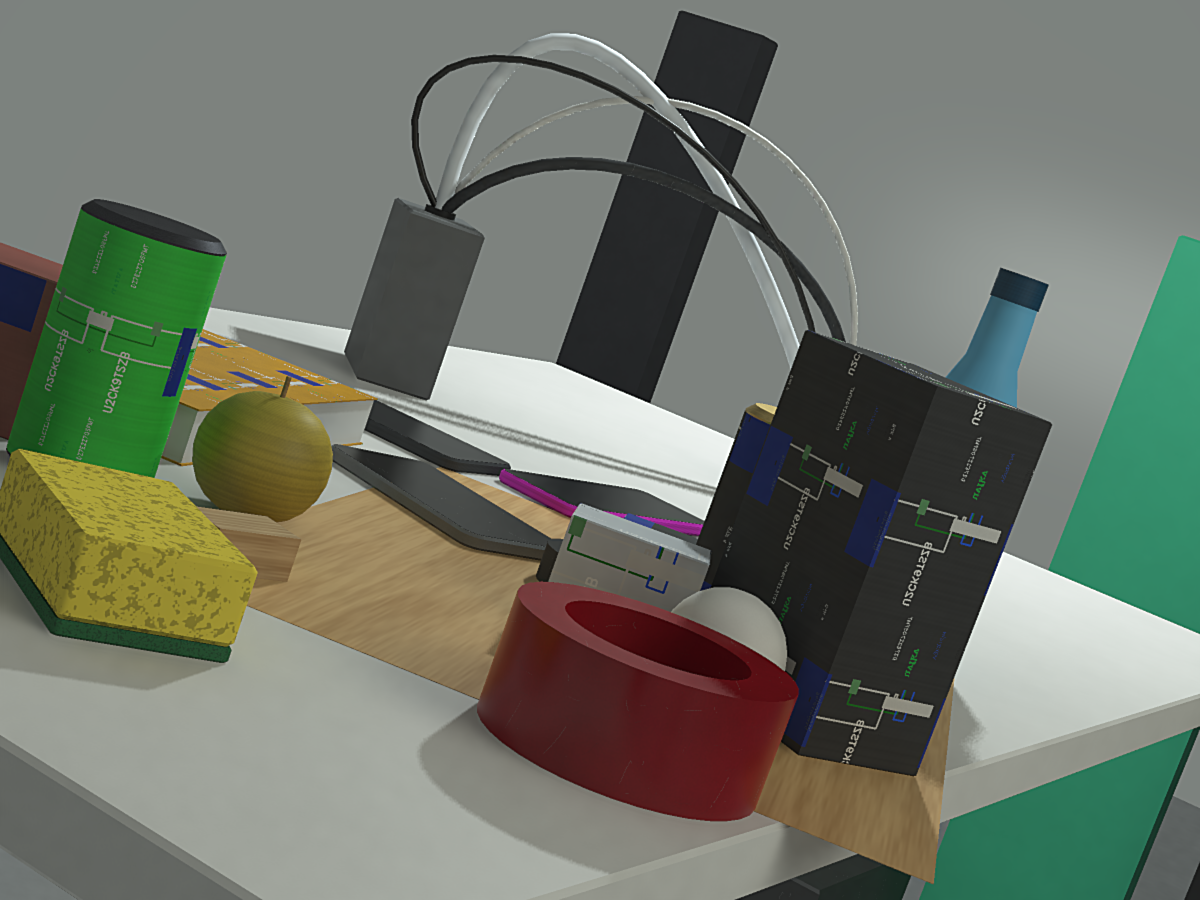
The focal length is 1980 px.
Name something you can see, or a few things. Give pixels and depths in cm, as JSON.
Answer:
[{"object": "box", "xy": [877, 542], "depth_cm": 84.4}]

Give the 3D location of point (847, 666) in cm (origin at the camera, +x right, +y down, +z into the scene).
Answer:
(10.7, 9.3, 85.5)

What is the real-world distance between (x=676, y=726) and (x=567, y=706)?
0.040m

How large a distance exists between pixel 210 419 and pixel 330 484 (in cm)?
16.9

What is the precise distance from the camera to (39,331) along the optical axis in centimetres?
91.2

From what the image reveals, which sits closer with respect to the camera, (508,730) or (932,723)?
(508,730)

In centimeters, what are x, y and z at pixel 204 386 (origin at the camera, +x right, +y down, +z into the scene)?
(-21.0, -3.4, 105.3)

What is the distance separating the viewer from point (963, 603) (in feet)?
2.870

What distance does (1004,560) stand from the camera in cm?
175.5

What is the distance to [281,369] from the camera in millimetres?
1198

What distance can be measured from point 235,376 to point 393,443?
0.536 ft

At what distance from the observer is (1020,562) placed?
1.781 m

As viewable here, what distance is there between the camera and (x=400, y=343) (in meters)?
1.476

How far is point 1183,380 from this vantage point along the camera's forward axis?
9.719 ft

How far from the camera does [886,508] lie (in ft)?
2.769

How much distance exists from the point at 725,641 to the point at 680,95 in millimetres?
3145

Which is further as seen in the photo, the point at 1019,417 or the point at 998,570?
the point at 998,570
